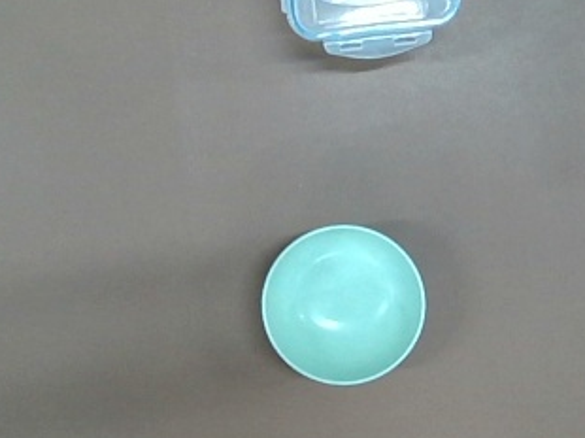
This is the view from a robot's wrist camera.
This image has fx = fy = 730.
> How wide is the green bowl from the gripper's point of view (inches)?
5.4 inches
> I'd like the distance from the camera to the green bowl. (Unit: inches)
25.2 inches
